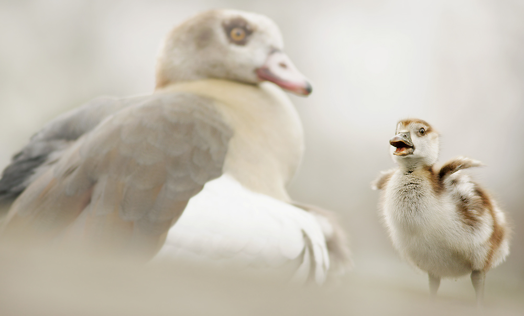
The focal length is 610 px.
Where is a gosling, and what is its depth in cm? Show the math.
Pixel: (439, 210)
Opposite edges: (396, 125), (481, 305)
Size in the image = √((481 - 396)² + (305 - 125)²) = 199 px
Real size ≈ 14.5 cm
Depth = focal length · real size / size in the image = 610 · 14.5 / 199 = 44.4 cm
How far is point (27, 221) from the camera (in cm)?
63.1
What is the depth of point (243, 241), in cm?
60.1
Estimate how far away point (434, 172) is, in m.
0.463
